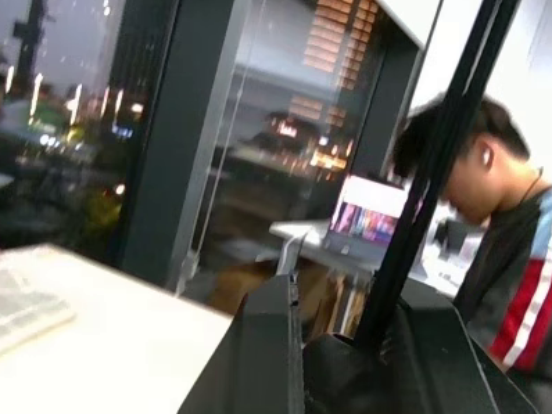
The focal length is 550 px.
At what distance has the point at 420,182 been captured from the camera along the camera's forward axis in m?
0.085

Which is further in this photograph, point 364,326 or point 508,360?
point 508,360

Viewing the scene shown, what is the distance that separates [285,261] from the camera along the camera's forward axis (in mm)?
1636

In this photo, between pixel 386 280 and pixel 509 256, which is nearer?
pixel 386 280

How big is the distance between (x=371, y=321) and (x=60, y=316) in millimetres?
539

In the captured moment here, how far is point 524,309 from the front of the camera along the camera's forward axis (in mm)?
900

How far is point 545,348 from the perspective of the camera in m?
0.891

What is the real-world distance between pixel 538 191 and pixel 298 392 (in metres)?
1.026

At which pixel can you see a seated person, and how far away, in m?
(519, 273), 0.924 m

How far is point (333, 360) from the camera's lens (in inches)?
3.25

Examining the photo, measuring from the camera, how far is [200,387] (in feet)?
0.238

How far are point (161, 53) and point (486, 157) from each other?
72.1 centimetres

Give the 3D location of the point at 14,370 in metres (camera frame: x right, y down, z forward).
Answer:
(-0.222, 0.139, 0.455)

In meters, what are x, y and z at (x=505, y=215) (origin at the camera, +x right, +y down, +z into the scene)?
(0.420, 0.016, 0.997)

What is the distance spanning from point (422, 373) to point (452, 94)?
39mm

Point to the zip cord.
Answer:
(448, 132)

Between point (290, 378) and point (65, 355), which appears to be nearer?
point (290, 378)

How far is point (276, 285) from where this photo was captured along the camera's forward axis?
3.53 inches

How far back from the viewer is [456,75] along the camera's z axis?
0.254 feet
